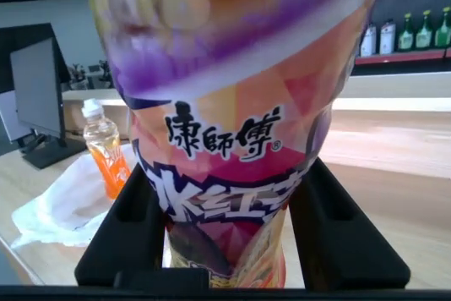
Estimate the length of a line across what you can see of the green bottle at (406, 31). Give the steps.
Real size ≈ 20.6 cm
Endpoints: (406, 13), (406, 51)
Size in pixels = 51 - 13 = 38 px
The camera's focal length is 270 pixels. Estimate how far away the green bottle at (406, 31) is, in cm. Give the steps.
Depth = focal length * real size / size in pixels = 270 * 20.6 / 38 = 146.4 cm
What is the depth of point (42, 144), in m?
1.12
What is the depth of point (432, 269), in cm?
31.6
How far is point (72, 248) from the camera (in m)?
0.47
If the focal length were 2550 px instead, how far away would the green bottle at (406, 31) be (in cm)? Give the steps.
Depth = focal length * real size / size in pixels = 2550 * 20.6 / 38 = 1382.4 cm
